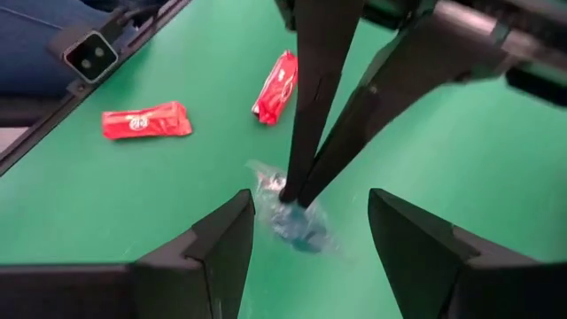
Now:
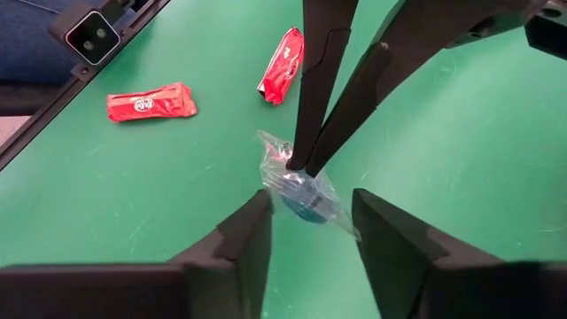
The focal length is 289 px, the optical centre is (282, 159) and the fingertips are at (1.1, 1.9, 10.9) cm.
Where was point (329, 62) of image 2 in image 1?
[321, 101]
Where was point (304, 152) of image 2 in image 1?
[296, 185]
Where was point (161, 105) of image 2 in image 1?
[156, 124]
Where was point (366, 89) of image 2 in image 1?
[356, 130]
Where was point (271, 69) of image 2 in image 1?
[266, 91]
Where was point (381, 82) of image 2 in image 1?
[370, 123]
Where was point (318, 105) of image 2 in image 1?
[310, 142]
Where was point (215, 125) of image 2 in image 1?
[210, 144]
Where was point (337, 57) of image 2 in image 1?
[329, 97]
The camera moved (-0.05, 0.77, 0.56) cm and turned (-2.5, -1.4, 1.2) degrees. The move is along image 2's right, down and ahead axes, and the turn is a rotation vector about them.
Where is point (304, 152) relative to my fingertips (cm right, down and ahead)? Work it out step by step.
Same point in image 1: (296, 185)
Lens distortion: small
Corrected for the turn = (296, 185) rotated by (2.5, 1.4, -1.2) degrees = (303, 172)
Shift in y = 172 - 152 = 20 px
Pixels from centre = 172 - 159 = 13 px
Depth = (focal length · move down - pixels from centre · move ahead) / shift = (289 · 0.77 - 13 · 0.56) / 20 = (222.53 - 7.28) / 20 = 215.25 / 20 = 10.8 cm
Right of the camera = (x - centre x) · depth / focal length = (304 - 282) · 10.8 / 289 = 0.8 cm
Down from the camera = (y - centre y) · depth / focal length = (152 - 159) · 10.8 / 289 = -0.3 cm
From the fingertips = (right, down, depth) - fingertips = (0.8, -0.3, 10.8) - (1.1, 1.9, 10.9) = (-0.3, -2.2, -0.1) cm
Would closing now pinch that exact spot? no
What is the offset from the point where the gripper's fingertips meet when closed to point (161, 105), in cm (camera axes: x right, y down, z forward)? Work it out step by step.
Same point in image 1: (156, 124)
Lens distortion: small
Corrected for the turn = (156, 124) rotated by (2.5, 1.4, -1.2) degrees = (163, 114)
Shift in y = 114 - 105 = 9 px, too small to triangulate
Depth ≈ 28.4 cm
Right of the camera = (x - centre x) · depth / focal length = (161 - 282) · 28.4 / 289 = -11.9 cm
Down from the camera = (y - centre y) · depth / focal length = (105 - 159) · 28.4 / 289 = -5.3 cm
From the fingertips = (right, down, depth) - fingertips = (-11.9, -5.3, 28.4) - (1.1, 1.9, 10.9) = (-13.0, -7.2, 17.5) cm
Would closing now pinch that exact spot? no
